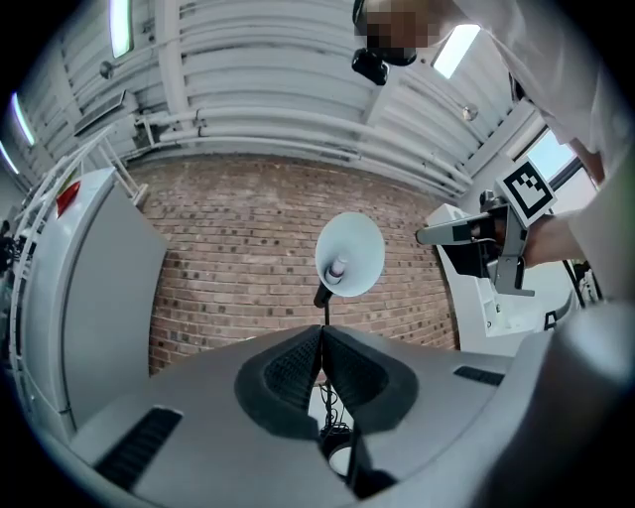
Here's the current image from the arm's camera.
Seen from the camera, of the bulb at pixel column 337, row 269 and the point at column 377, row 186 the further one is the point at column 377, row 186.
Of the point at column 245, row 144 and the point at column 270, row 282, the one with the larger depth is the point at column 245, row 144.
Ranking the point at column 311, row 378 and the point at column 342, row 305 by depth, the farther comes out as the point at column 342, row 305.
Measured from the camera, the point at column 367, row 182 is 1416mm away.
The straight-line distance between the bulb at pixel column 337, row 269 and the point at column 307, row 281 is 565mm.
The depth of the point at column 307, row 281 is 854mm.
